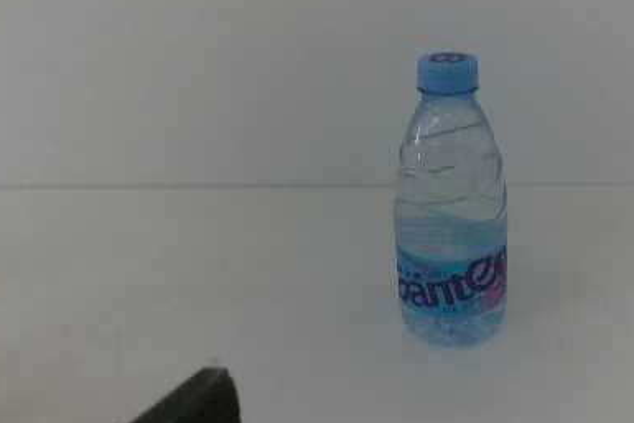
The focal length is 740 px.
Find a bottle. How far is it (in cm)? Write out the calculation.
Location: (452, 216)
Edge pixels: (450, 53), (450, 344)
Apparent size = 344 − 53 = 291 px
True size ≈ 16.6 cm
Distance = focal length × true size / apparent size = 740 × 16.6 / 291 = 42.2 cm
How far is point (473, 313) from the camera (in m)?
0.43
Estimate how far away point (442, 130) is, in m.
0.40
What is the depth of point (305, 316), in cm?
47.6
